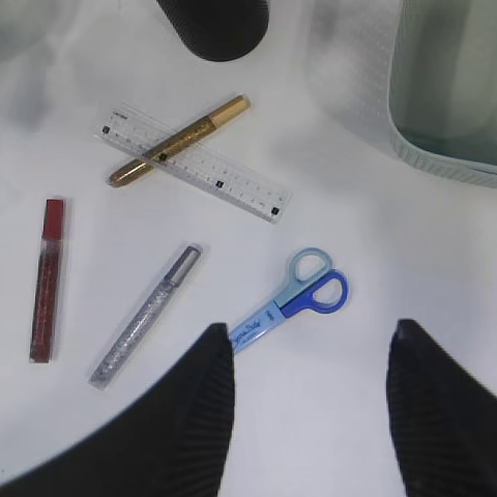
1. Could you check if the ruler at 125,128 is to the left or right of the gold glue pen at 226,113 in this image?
left
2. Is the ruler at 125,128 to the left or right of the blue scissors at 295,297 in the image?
left
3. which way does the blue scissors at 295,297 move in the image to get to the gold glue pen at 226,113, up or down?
up
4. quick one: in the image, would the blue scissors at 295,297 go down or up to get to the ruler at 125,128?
up
